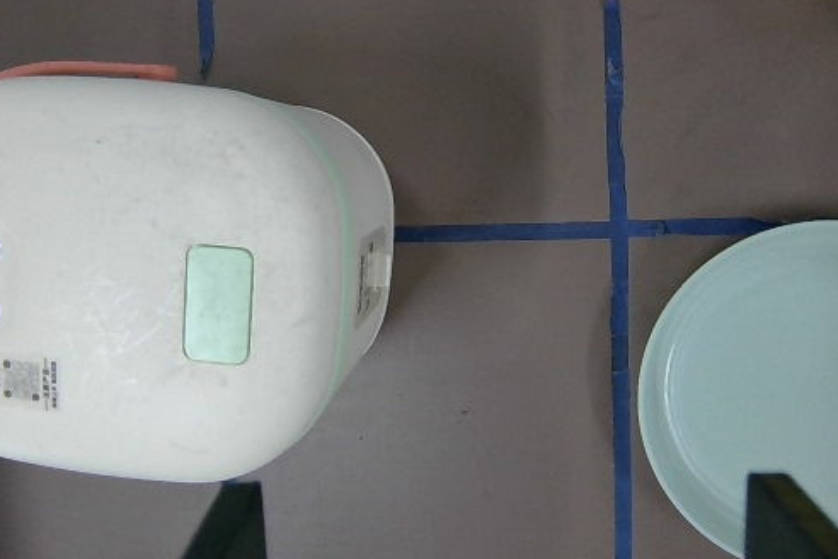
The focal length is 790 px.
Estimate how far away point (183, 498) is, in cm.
51.2
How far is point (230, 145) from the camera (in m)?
0.30
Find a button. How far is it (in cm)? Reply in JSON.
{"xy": [220, 271], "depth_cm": 29.9}
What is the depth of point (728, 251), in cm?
43.5
